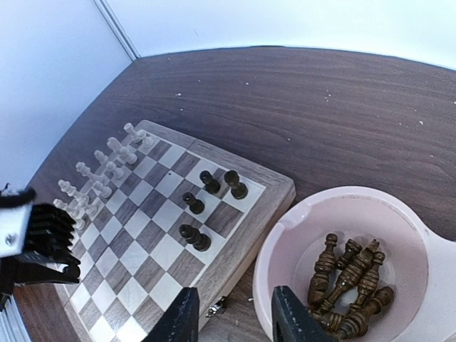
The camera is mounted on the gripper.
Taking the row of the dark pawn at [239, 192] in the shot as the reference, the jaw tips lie below it.
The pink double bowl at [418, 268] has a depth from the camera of 131 mm.
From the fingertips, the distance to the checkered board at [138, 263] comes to 176 mm.
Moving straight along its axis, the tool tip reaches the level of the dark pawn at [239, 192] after 143 mm.
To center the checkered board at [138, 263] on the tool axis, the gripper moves 100 mm left and 97 mm down.
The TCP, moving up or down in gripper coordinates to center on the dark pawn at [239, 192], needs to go 27 mm down.
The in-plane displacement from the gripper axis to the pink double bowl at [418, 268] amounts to 137 mm right and 34 mm down.
